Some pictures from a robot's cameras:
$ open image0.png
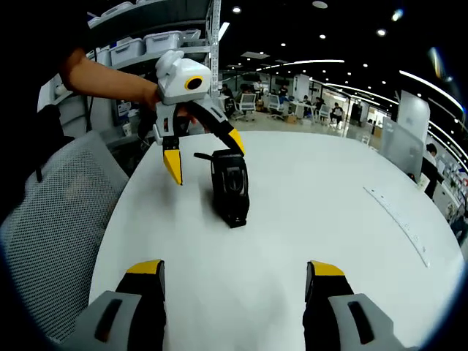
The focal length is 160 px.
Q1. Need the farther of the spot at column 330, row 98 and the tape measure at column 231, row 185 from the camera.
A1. The spot at column 330, row 98.

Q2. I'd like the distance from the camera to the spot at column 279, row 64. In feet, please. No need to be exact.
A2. 13 ft.

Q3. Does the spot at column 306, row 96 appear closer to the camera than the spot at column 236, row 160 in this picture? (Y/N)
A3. N.

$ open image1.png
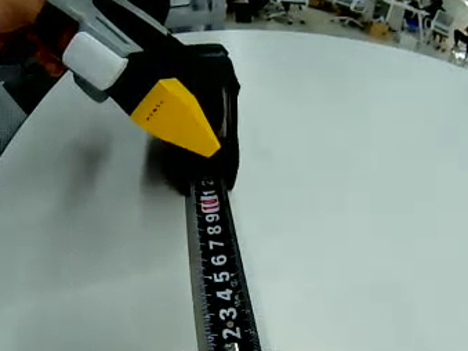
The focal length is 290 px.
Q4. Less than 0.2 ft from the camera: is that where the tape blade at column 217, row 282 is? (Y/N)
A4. N.

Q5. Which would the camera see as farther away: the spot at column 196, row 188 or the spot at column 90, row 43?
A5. The spot at column 196, row 188.

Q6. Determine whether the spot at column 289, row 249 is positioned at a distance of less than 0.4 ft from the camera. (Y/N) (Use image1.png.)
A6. N.

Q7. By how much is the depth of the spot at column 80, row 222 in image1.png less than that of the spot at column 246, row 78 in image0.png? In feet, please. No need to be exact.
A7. 14 ft.

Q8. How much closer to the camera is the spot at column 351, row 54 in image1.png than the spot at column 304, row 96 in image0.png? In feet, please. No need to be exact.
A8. 13 ft.

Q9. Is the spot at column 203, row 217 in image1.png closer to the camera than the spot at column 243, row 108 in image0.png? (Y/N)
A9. Y.

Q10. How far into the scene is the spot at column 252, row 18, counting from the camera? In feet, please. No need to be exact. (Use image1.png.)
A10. 11 ft.

